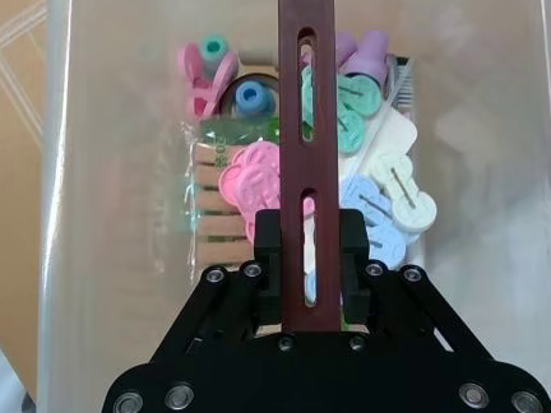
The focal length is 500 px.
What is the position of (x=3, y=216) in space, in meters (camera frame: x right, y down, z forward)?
(-0.250, 0.009, 0.457)

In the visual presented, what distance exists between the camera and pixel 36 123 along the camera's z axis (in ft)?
1.475

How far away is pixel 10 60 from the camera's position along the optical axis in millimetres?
448

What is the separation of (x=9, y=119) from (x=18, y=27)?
0.085 meters

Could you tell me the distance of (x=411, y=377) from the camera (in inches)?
4.52

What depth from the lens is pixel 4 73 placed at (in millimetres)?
449

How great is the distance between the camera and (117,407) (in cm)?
11.2

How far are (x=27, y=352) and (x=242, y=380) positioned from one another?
423 millimetres

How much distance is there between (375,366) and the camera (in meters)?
0.118

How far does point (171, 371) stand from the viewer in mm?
119

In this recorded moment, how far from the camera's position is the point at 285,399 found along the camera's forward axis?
0.112 metres

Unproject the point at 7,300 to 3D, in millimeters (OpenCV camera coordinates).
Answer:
(-246, 86, 462)

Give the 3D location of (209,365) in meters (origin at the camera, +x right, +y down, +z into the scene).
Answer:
(-0.015, 0.037, 0.120)

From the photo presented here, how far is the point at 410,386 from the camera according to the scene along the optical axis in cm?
11.3
